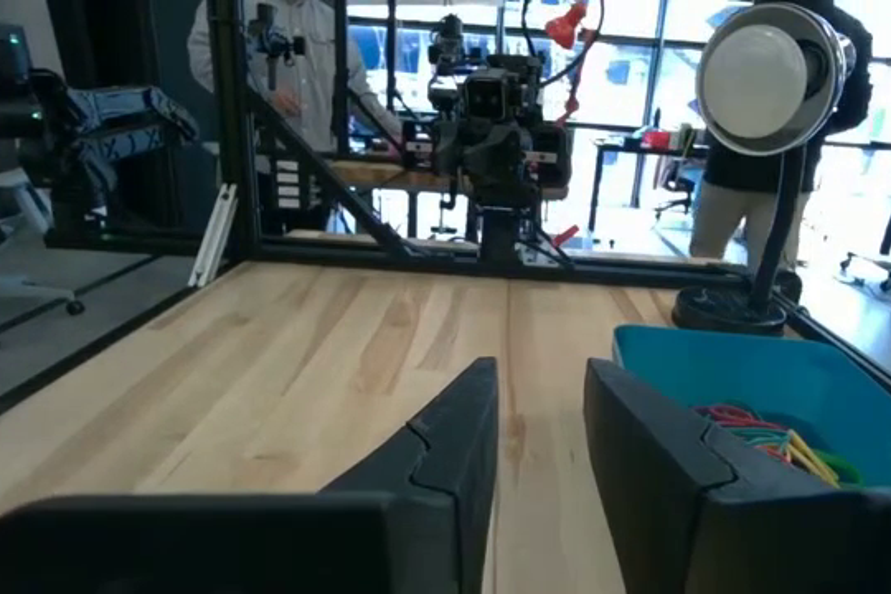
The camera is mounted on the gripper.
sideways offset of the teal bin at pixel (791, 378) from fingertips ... 0.24 m right
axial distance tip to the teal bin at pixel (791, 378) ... 0.31 m
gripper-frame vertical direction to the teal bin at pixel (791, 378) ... down
